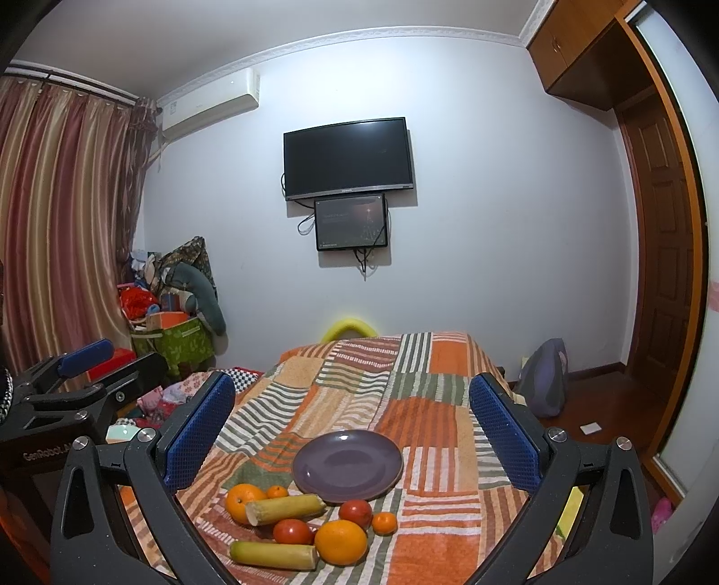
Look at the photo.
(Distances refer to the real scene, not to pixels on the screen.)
[request] how far between point column 448, row 439 and point column 380, row 203
No need to be exact. Answer in a sentence.
[reply] Point column 380, row 203 lies at a distance from point column 448, row 439 of about 4 ft.
[request] how far between point column 418, row 285 and point column 190, row 454
No need to be exact. Answer in a sentence.
[reply] Point column 190, row 454 lies at a distance from point column 418, row 285 of about 5 ft.
[request] how far between point column 214, row 425 and point column 375, row 134
No need to be exact. Answer in a sentence.
[reply] Point column 375, row 134 lies at a distance from point column 214, row 425 of about 5 ft.
